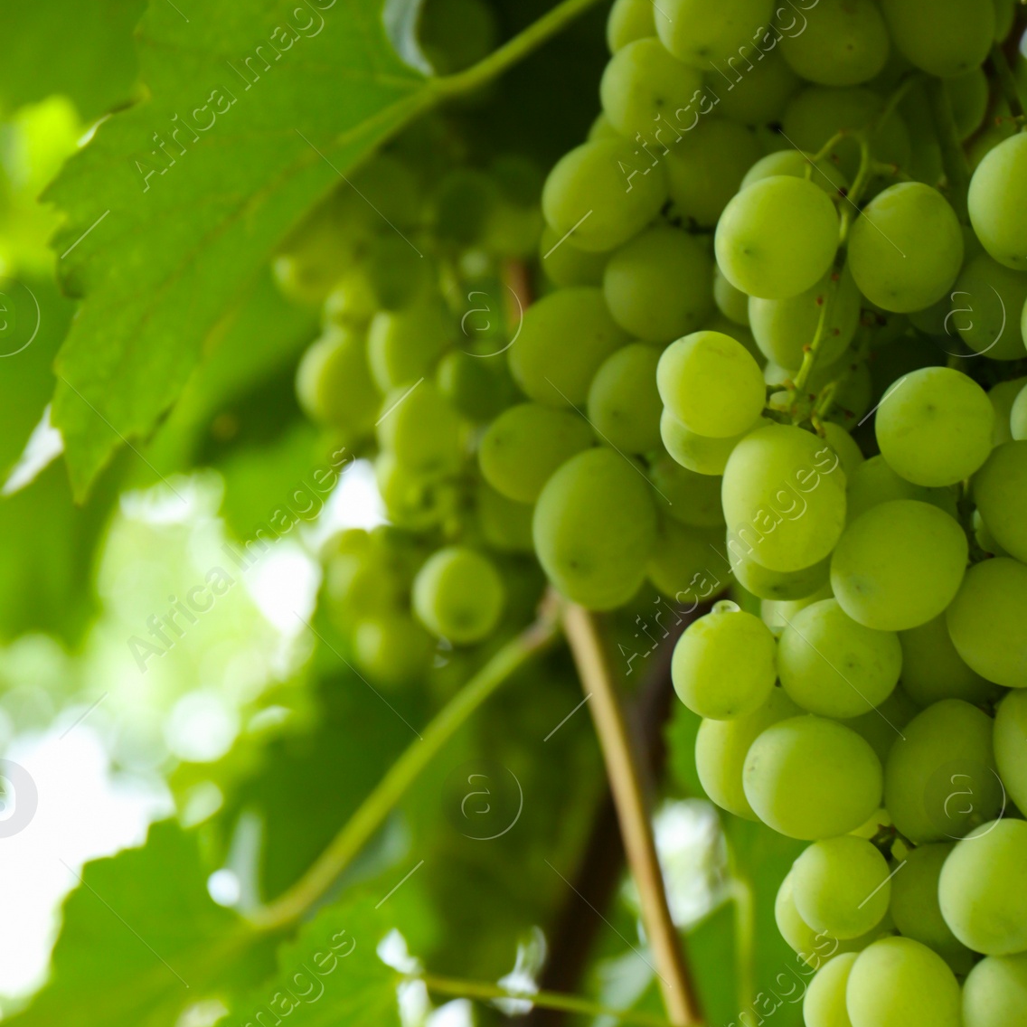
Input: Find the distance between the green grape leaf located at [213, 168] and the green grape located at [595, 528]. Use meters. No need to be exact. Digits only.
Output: 0.08
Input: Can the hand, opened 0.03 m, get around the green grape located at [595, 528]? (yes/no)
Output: Yes
